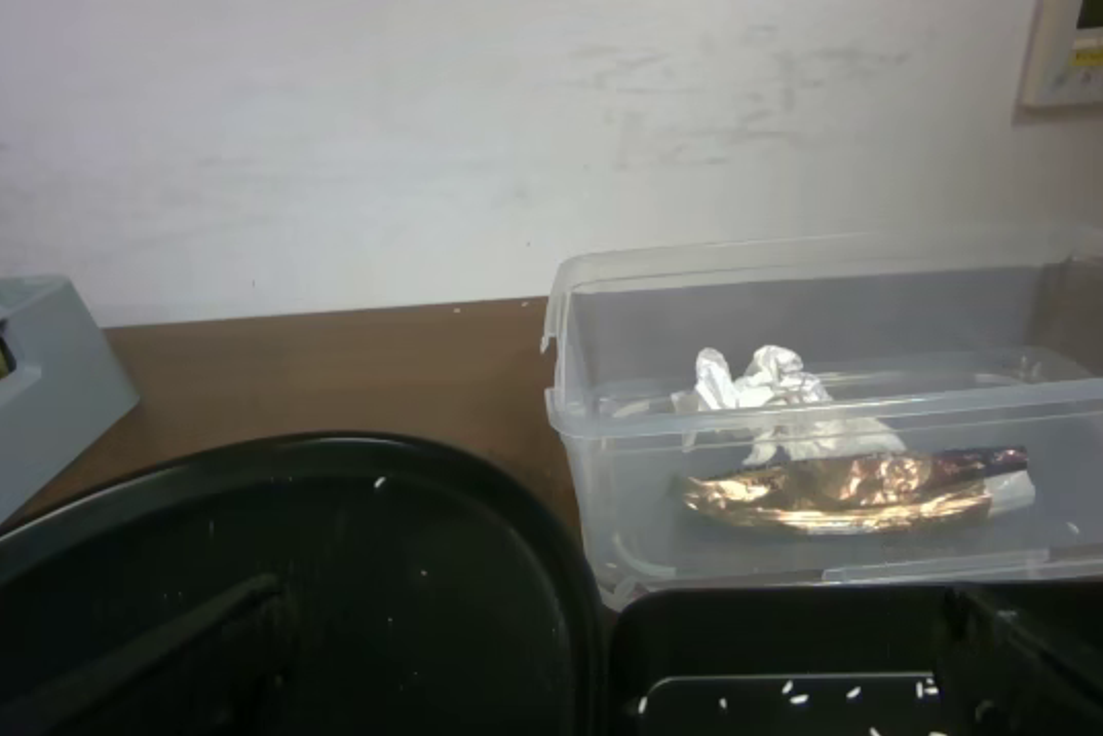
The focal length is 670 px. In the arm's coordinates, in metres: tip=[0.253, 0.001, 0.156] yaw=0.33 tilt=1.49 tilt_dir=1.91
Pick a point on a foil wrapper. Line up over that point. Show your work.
Foil wrapper: at (888, 492)
Going straight down, the gripper lands: below the image
Gap right in the image ≈ 0.122 m
Gap up in the image ≈ 0.189 m
Image right, in the arm's axes = (cos(yaw), sin(yaw)) = (cos(0.33), sin(0.33)) = (0.946, 0.324)
Image up, in the arm's axes = (-sin(yaw), cos(yaw)) = (-0.324, 0.946)
Move = gap right × image right + gap up × image up = 0.122 × (0.946, 0.324) + 0.189 × (-0.324, 0.946) = (0.054, 0.218) m
New position = tip + move = (0.253, 0.001) + (0.054, 0.218) = (0.307, 0.219) m
Distance to move = √(0.054² + 0.218²) = 0.225 m
Lined up already (within 0.02 m)? 0.225 ≥ 0.02, so no
